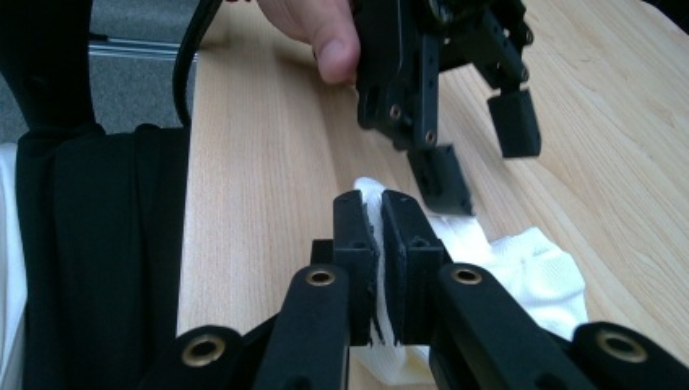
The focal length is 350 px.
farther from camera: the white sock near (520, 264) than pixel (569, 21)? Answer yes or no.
No
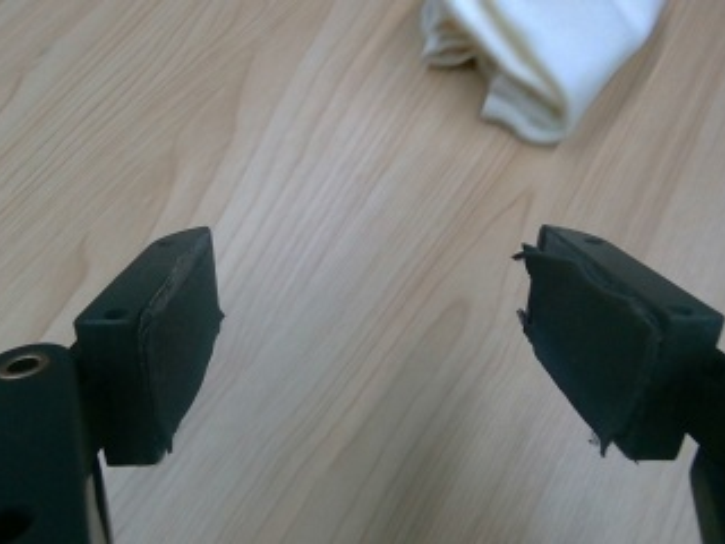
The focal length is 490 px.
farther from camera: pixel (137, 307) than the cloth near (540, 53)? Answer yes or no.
No
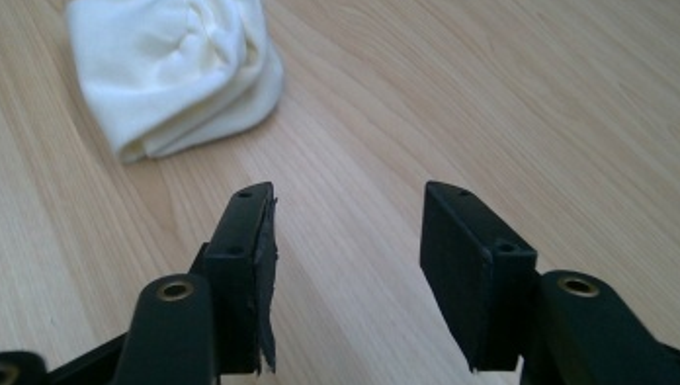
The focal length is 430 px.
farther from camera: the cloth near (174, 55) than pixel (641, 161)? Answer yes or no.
No
